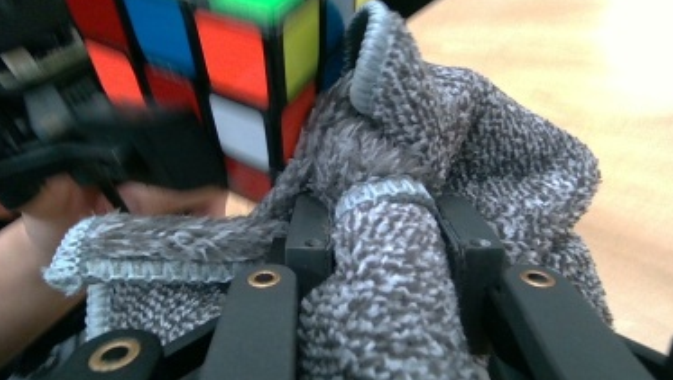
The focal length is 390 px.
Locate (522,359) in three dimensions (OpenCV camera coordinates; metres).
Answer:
(0.030, 0.027, 0.062)

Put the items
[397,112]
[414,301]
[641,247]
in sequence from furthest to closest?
[641,247]
[397,112]
[414,301]

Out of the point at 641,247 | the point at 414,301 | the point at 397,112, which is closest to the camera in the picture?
the point at 414,301

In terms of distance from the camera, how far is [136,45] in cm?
8.7

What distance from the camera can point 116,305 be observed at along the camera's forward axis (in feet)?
0.308

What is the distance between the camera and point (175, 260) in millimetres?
96

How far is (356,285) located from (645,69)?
1.056 ft

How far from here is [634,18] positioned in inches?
13.01

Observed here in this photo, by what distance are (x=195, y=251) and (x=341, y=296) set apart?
0.045m

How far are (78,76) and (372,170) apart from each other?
129 mm

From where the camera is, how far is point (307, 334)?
0.065 m

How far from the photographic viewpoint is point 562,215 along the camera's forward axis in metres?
0.100

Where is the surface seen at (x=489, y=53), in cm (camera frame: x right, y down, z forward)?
(15.5, -13.9, 39.3)

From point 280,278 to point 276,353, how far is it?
1.8 cm

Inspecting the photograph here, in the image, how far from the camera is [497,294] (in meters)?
0.072

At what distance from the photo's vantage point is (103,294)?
0.095 m

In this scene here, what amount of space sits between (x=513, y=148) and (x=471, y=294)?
50mm

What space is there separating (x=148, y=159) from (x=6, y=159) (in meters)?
0.058

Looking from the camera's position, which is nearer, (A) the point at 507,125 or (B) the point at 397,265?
(B) the point at 397,265

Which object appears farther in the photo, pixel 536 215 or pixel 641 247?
pixel 641 247

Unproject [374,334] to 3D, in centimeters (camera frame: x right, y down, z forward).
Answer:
(0.6, 2.2, 6.1)

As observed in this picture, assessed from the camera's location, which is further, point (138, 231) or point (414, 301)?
point (138, 231)

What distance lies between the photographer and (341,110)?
89 mm
